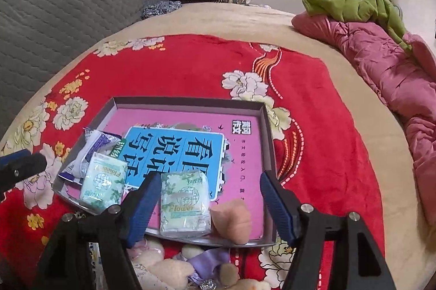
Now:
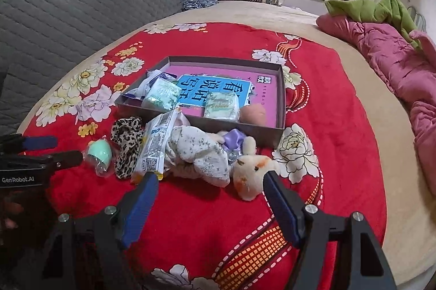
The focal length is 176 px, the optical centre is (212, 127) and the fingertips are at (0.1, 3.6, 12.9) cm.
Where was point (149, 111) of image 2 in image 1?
[89, 214]
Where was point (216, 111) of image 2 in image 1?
[177, 219]
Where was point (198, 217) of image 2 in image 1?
out of view
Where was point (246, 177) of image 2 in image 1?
out of view
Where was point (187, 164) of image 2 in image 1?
out of view
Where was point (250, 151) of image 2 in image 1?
[231, 282]
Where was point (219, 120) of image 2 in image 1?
[183, 233]
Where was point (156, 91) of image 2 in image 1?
[93, 182]
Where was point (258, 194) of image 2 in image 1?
out of view
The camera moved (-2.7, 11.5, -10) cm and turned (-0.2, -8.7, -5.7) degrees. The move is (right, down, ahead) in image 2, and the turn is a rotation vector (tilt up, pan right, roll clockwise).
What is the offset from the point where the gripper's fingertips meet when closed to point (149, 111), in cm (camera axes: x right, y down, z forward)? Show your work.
In image 1: (89, 214)
Lens distortion: too large to triangulate
Depth by eye ~ 27.5 cm
Right of the camera ~ -10.3 cm
Down from the camera ~ -2.6 cm
From the fingertips = (right, down, depth) - fingertips = (-10.3, -2.6, 27.5) - (0.1, 3.6, 12.9) = (-10.4, -6.2, 14.6) cm
Would closing now pinch that exact spot? no
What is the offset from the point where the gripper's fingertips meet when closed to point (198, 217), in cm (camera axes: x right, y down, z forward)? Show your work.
In image 1: out of view, so can't triangulate
Depth by eye ~ 19.0 cm
Right of the camera ~ -1.6 cm
Down from the camera ~ 10.7 cm
From the fingertips = (right, down, depth) - fingertips = (-1.6, 10.7, 19.0) - (0.1, 3.6, 12.9) = (-1.7, 7.1, 6.1) cm
Would closing now pinch that exact spot? no
